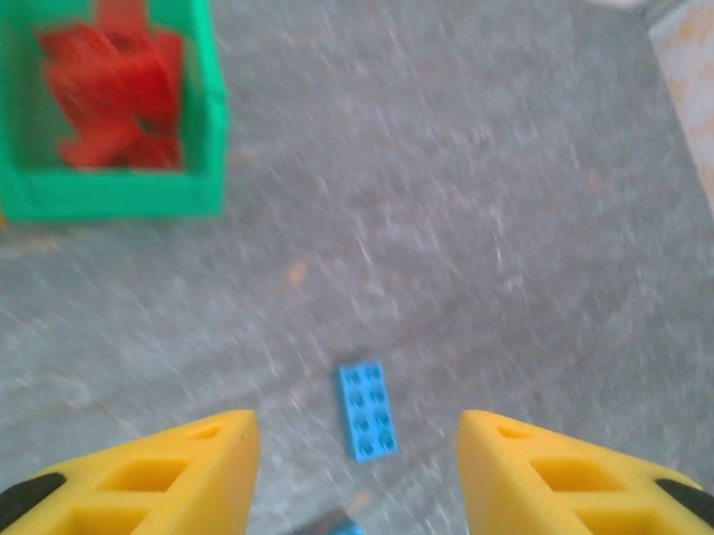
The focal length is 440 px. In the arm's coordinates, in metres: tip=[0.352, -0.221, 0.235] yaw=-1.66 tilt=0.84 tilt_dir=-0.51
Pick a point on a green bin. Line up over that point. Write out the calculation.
Green bin: at (40, 188)
Spot straight below the gripper: (222, 410)
Offset right in the image ≈ -0.114 m
Offset up in the image ≈ 0.120 m
Image right, in the arm's axes = (cos(yaw), sin(yaw)) = (cos(-1.66), sin(-1.66)) = (-0.089, -0.996)
Image up, in the arm's axes = (-sin(yaw), cos(yaw)) = (0.996, -0.089)
Move = offset right × image right + offset up × image up = -0.114 × (-0.089, -0.996) + 0.120 × (0.996, -0.089) = (0.130, 0.103) m
New position = tip + move = (0.352, -0.221) + (0.130, 0.103) = (0.482, -0.118) m
Distance to move = √(0.130² + 0.103²) = 0.166 m
Lined up before the move (within 0.02 m)? 0.166 ≥ 0.02, so no
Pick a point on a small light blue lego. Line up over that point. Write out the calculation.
Small light blue lego: at (370, 437)
Spot straight below the gripper: (222, 410)
Offset right in the image ≈ 0.098 m
Offset up in the image ≈ -0.018 m
Image right, in the arm's axes = (cos(yaw), sin(yaw)) = (cos(-1.66), sin(-1.66)) = (-0.089, -0.996)
Image up, in the arm's axes = (-sin(yaw), cos(yaw)) = (0.996, -0.089)
Move = offset right × image right + offset up × image up = 0.098 × (-0.089, -0.996) + (-0.018) × (0.996, -0.089) = (-0.027, -0.096) m
New position = tip + move = (0.352, -0.221) + (-0.027, -0.096) = (0.325, -0.317) m
Distance to move = √((-0.027)² + (-0.096)²) = 0.100 m
Lined up before the move (within 0.02 m)? 0.100 ≥ 0.02, so no
